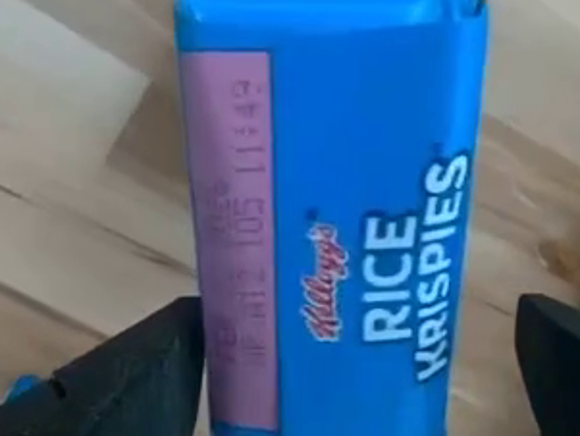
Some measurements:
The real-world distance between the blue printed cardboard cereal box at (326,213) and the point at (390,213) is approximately 9 millimetres.
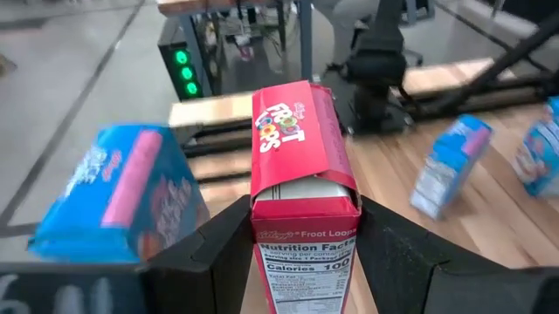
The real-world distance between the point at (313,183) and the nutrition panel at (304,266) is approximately 40 millimetres.
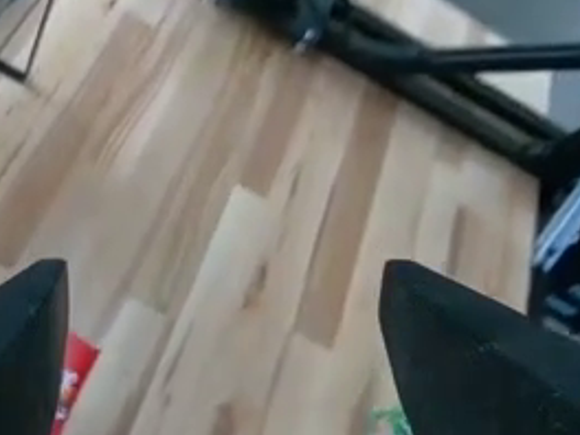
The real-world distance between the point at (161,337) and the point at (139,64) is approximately 256 millimetres.
